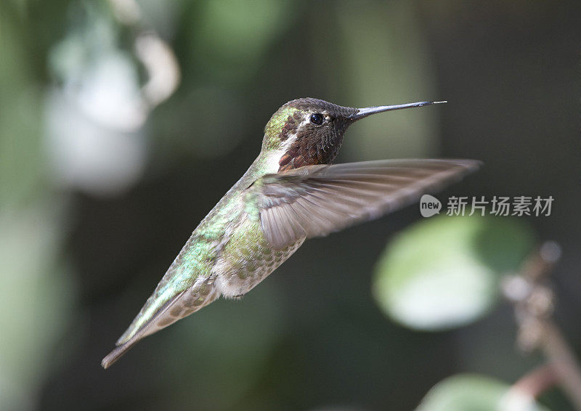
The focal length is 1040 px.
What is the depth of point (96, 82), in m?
0.33
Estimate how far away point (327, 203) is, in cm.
22.3
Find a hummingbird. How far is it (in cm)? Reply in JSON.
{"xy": [284, 208], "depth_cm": 23.4}
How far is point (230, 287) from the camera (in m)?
0.25
